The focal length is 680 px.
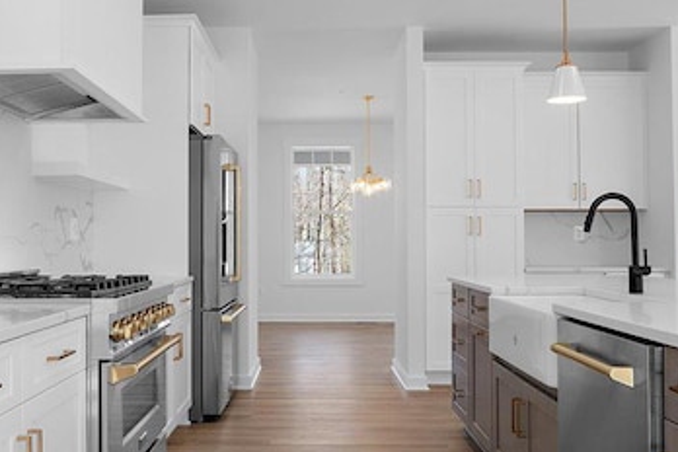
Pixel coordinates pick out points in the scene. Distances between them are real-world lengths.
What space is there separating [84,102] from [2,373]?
4.98ft

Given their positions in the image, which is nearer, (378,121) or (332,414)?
(332,414)

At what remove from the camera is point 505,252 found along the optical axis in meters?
5.45

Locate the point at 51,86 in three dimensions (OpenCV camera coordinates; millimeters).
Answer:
(-1062, -512, 2454)

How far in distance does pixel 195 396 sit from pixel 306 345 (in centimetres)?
327

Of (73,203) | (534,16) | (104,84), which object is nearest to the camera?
(104,84)

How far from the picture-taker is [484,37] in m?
5.74

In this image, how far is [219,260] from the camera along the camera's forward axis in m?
4.16

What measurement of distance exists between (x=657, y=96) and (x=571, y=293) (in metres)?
3.26

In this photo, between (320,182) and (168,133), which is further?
(320,182)

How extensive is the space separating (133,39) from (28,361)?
1686 mm

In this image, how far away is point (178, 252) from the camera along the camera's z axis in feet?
13.1

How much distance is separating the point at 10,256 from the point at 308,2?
2889mm

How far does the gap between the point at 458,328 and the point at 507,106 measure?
7.83 ft

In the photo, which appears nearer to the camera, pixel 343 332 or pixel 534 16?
pixel 534 16

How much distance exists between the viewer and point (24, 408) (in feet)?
5.36

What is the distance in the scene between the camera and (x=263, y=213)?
9.53 meters

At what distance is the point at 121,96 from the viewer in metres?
2.69

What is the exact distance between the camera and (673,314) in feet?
5.92

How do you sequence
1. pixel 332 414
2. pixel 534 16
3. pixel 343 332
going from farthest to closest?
pixel 343 332, pixel 534 16, pixel 332 414

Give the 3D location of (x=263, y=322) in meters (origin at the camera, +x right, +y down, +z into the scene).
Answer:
(-1.07, 1.36, 9.38)

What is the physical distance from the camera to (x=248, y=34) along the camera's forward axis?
17.2 ft

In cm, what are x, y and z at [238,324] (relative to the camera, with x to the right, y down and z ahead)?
(-73, 72, 484)
